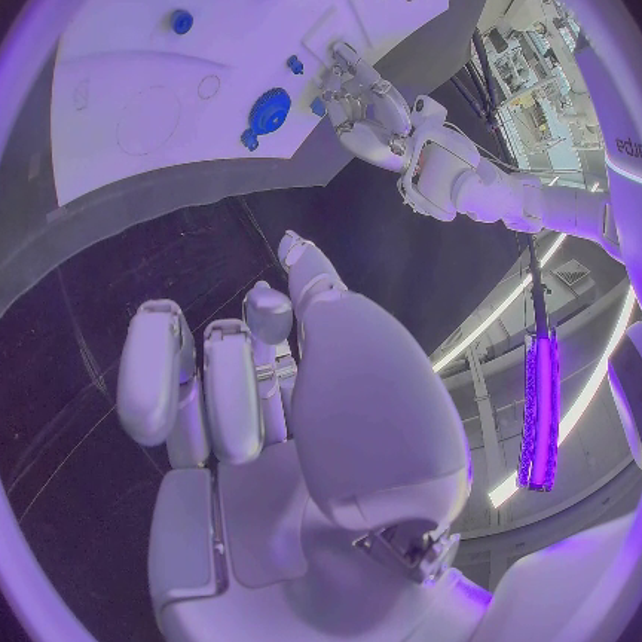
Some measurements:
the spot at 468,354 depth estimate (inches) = 99.6
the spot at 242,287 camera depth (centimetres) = 98.4
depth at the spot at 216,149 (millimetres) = 219
